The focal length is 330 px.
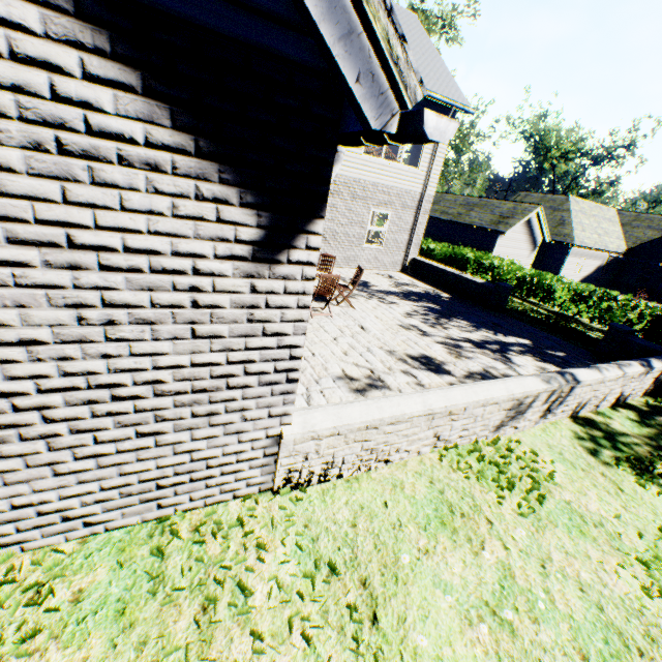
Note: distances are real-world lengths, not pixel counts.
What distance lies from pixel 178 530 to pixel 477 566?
2688 millimetres

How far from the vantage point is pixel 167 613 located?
231cm

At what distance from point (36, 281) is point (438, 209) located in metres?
33.1

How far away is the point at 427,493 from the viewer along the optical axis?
3.72 meters

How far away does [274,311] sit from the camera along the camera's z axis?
255 cm

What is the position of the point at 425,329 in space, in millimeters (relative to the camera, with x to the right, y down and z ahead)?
(2520, -41, 8812)

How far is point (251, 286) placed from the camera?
94.0 inches

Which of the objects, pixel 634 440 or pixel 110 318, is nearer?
pixel 110 318

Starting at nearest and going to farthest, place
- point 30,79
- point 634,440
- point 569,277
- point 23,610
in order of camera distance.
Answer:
point 30,79
point 23,610
point 634,440
point 569,277

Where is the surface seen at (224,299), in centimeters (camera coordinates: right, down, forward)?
(-75, -22, 234)

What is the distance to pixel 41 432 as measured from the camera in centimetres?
218

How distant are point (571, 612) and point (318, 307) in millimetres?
6930

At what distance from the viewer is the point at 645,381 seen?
23.0ft

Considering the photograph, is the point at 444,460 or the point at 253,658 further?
the point at 444,460

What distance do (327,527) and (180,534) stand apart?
1.29 m

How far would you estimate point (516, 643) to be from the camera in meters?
2.54

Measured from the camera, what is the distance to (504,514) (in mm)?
3629

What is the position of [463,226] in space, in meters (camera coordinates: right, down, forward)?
(10.87, -8.59, 27.08)

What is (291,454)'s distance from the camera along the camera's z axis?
10.6 ft

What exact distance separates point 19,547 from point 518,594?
158 inches

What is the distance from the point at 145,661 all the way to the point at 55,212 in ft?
8.97

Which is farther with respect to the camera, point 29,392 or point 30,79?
point 29,392

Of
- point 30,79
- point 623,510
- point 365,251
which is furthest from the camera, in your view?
point 365,251
